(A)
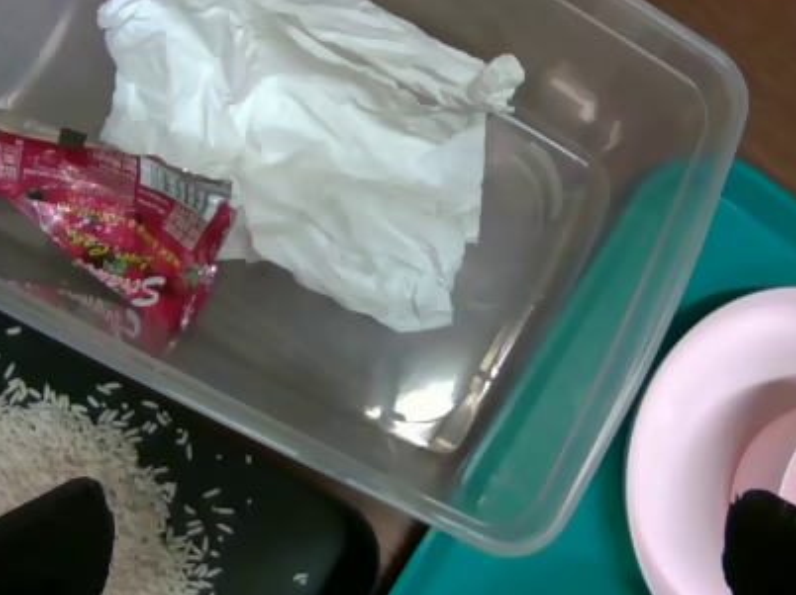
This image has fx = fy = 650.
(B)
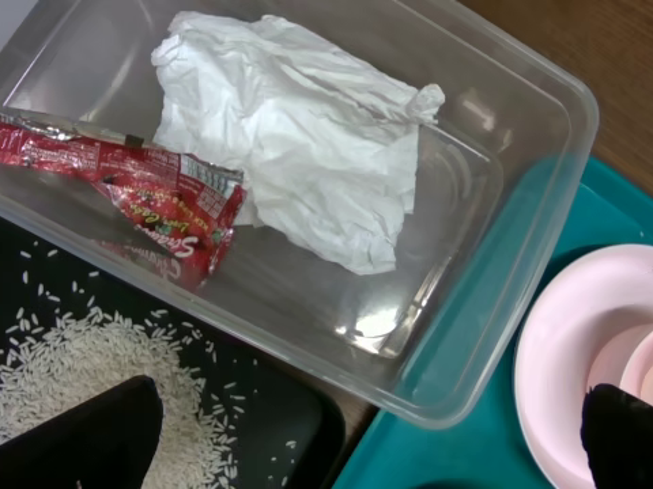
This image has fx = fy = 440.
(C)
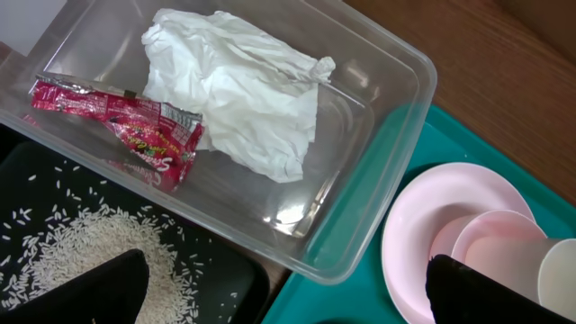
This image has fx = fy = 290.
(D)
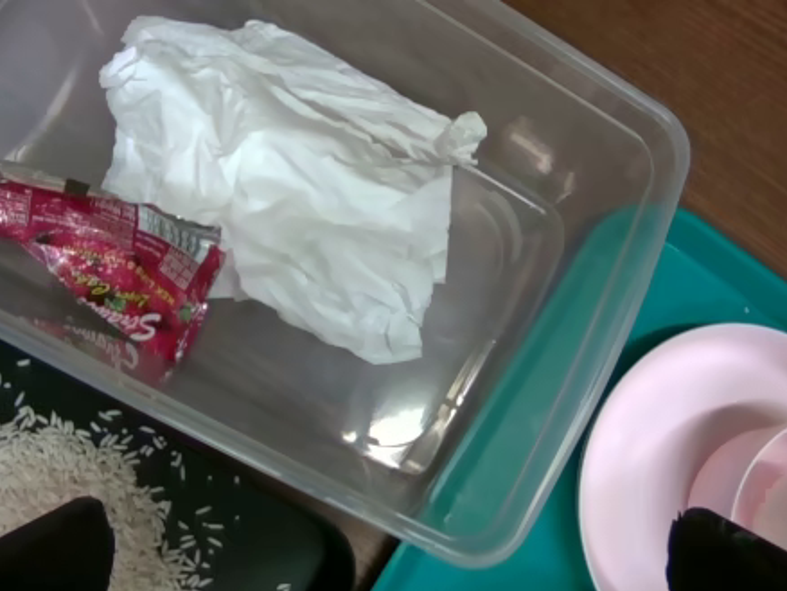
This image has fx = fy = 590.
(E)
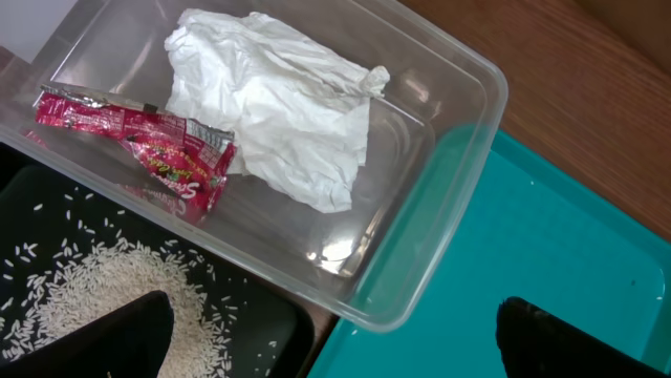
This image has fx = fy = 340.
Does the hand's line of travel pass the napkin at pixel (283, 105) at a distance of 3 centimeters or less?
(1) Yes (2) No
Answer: (2) No
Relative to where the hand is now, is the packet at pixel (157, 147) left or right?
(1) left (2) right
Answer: (1) left
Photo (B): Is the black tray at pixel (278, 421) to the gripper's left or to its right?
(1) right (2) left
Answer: (2) left
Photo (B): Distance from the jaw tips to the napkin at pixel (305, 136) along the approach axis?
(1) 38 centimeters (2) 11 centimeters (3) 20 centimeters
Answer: (3) 20 centimeters
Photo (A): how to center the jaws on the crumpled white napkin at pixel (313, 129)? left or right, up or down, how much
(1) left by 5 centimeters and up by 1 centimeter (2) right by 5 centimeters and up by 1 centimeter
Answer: (1) left by 5 centimeters and up by 1 centimeter
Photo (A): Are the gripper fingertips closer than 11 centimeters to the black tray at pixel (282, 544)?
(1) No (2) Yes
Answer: (1) No
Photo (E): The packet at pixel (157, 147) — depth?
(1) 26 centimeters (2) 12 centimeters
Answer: (1) 26 centimeters
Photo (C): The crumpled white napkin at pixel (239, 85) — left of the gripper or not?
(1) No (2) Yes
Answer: (2) Yes
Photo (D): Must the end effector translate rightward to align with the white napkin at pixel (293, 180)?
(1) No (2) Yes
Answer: (1) No
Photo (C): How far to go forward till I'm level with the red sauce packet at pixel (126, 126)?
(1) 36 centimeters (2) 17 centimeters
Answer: (2) 17 centimeters
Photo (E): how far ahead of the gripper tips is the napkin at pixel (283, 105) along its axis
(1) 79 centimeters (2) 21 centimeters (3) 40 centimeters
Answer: (2) 21 centimeters
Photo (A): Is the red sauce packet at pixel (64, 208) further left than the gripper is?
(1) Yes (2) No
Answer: (1) Yes
